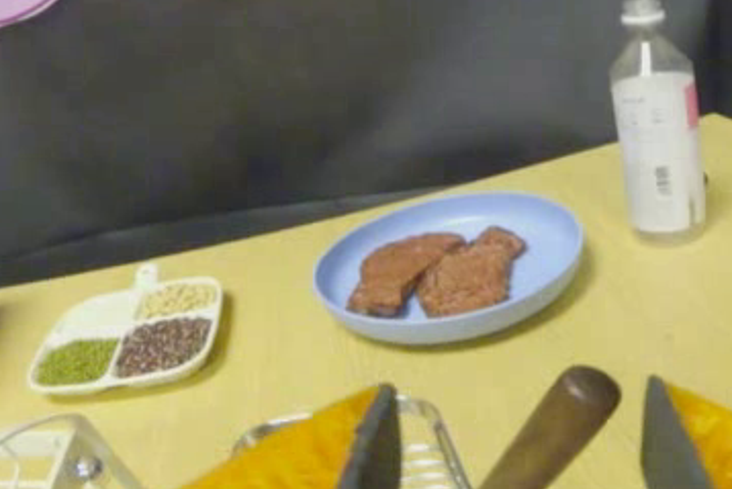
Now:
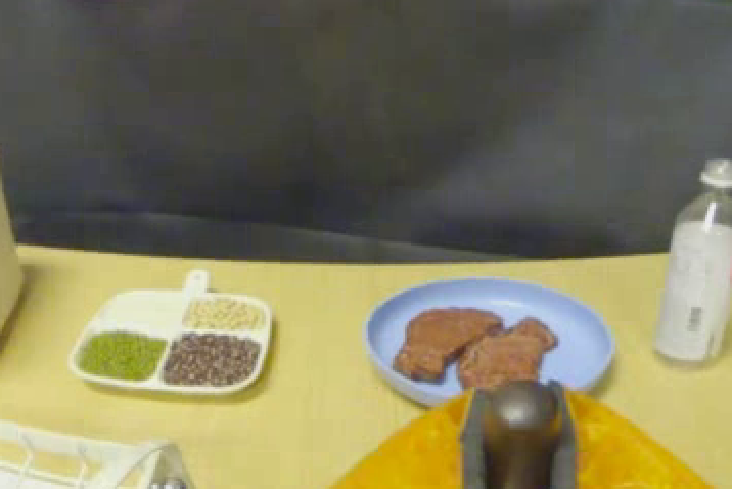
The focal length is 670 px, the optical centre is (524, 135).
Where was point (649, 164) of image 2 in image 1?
[592, 48]
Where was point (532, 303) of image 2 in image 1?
[491, 212]
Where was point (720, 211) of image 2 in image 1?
[656, 55]
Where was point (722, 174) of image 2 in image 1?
[643, 11]
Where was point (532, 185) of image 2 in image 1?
[478, 103]
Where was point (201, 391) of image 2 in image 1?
[154, 378]
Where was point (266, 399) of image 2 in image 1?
[224, 373]
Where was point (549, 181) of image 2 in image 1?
[493, 95]
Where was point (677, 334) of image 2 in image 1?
[649, 202]
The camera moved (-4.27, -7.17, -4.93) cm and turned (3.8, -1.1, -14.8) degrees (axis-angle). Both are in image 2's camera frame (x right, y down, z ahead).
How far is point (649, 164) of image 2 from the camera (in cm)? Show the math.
Match in image 1: (592, 48)
Lens distortion: too large to triangulate
Depth ≈ 82.2 cm
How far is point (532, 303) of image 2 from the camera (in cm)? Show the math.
Match in image 1: (491, 212)
Lens distortion: too large to triangulate
Depth ≈ 57.7 cm
